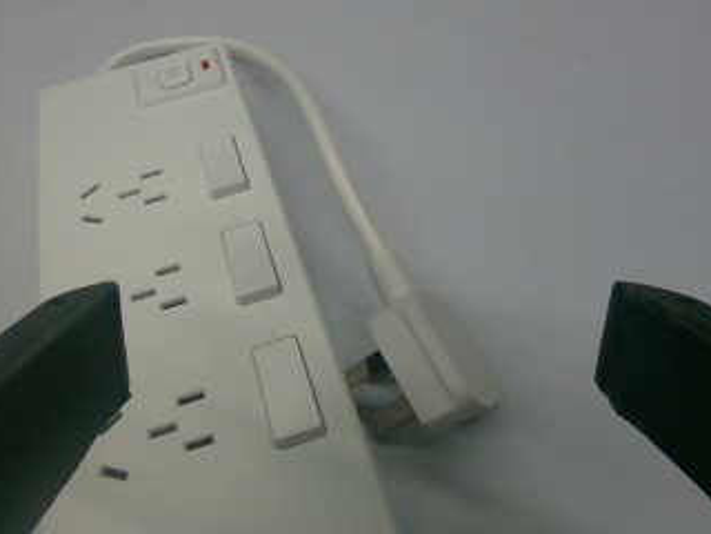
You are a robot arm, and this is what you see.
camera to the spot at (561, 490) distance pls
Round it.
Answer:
About 14 centimetres
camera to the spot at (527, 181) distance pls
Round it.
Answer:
About 20 centimetres
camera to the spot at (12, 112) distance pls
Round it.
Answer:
About 23 centimetres
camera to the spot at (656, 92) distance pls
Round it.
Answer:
About 23 centimetres
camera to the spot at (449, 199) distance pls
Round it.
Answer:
About 20 centimetres
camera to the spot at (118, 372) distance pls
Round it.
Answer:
About 8 centimetres
